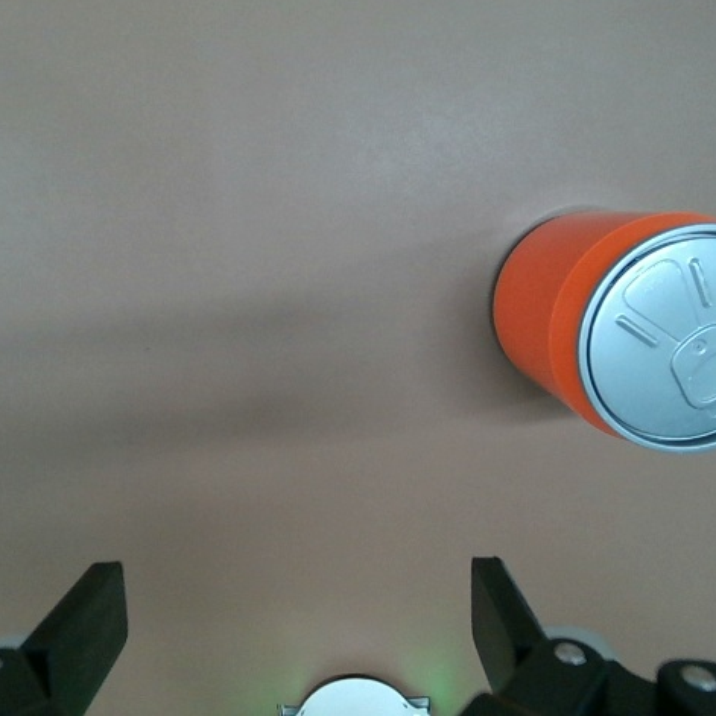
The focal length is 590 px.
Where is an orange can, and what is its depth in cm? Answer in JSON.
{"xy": [663, 324], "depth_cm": 40.0}
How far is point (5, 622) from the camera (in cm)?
69.6
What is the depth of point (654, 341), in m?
0.404
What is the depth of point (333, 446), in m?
0.642
